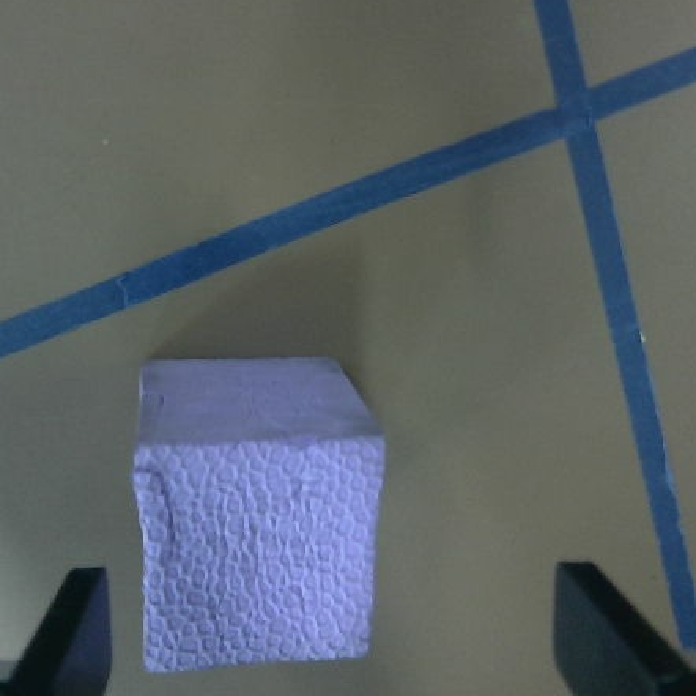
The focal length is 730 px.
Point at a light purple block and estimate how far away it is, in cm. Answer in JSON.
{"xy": [257, 515], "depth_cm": 16.3}
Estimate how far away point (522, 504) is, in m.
0.25
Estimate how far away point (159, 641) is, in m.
0.17
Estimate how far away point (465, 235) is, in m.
0.22
